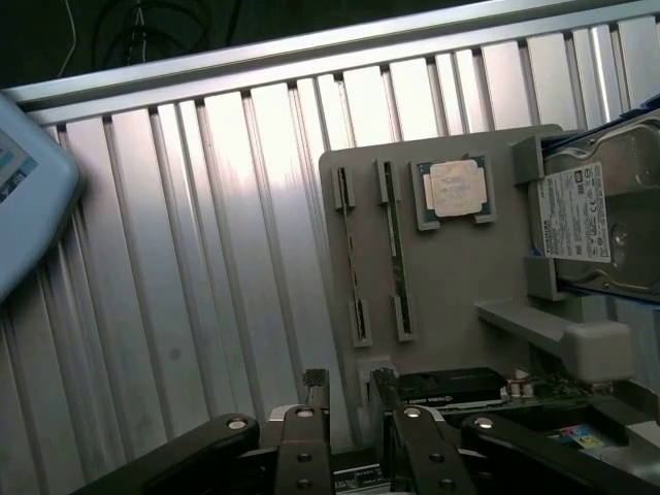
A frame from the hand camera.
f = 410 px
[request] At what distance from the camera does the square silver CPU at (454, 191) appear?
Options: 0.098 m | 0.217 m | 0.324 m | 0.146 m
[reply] 0.324 m
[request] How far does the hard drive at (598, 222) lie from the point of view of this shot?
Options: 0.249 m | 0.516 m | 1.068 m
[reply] 0.249 m
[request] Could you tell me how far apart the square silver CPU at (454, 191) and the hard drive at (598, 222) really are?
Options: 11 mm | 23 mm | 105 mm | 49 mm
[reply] 105 mm
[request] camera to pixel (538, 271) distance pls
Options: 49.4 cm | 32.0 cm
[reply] 32.0 cm
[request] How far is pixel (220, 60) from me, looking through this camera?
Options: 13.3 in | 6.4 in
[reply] 13.3 in
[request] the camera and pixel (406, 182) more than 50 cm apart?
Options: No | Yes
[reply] No
